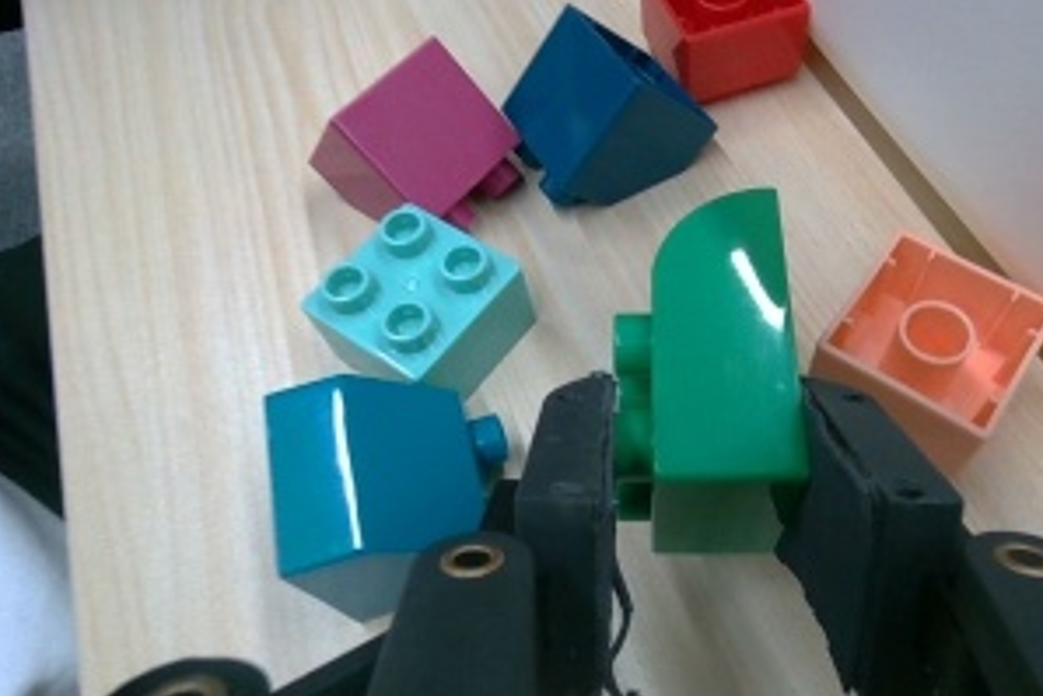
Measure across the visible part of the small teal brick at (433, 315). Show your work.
True size ≈ 3.5 cm
Endpoints: (357, 250), (492, 366)
Size in the image = √((492 − 357)² + (366 − 250)²) = 178 px
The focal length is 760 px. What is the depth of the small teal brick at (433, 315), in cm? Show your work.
Distance = focal length × true size ÷ size in the image = 760 × 3.5 ÷ 178 = 14.9 cm
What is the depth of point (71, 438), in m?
0.156
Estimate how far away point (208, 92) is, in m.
0.206
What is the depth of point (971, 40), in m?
0.134
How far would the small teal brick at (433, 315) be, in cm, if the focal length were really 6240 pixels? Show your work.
Distance = focal length × true size ÷ size in the image = 6240 × 3.5 ÷ 178 = 122.7 cm
